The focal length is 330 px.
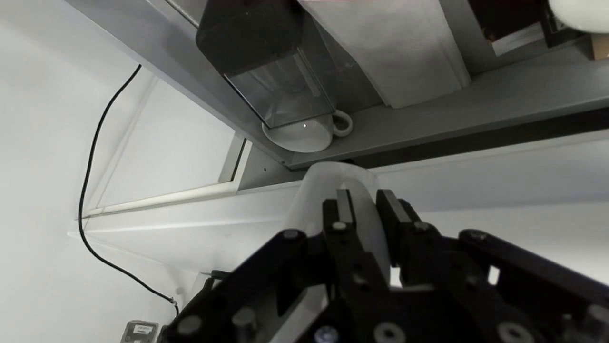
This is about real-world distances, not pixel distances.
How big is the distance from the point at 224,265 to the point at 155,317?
39.3 centimetres

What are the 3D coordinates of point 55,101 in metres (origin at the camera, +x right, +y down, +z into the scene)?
(-0.606, -0.173, 0.810)

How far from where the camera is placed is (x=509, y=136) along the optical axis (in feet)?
1.106

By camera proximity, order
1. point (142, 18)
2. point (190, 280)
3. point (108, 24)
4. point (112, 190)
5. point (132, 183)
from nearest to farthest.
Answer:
1. point (108, 24)
2. point (142, 18)
3. point (132, 183)
4. point (112, 190)
5. point (190, 280)

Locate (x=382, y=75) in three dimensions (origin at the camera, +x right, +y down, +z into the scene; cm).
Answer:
(9.4, -10.8, 36.8)

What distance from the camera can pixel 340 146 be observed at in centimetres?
44.8

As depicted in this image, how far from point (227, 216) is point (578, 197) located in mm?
321

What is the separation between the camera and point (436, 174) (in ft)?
0.778

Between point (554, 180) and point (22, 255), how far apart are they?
0.983 m

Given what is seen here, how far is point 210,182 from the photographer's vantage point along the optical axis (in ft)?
1.547

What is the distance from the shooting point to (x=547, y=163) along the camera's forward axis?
19.4 centimetres

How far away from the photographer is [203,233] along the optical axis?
46.3 centimetres

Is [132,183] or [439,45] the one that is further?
[132,183]

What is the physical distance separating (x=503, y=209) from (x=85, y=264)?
3.121ft

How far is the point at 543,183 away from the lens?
190mm

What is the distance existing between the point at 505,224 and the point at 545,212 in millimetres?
28

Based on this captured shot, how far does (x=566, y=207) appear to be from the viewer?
18.4 cm

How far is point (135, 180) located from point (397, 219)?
0.686 m

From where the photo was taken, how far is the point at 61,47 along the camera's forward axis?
82.3cm

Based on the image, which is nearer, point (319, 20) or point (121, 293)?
point (319, 20)

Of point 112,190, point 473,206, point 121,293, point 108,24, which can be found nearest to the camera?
point 473,206

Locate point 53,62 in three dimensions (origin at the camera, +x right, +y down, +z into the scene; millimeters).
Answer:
(-613, -270, 811)

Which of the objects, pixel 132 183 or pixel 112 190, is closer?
pixel 132 183
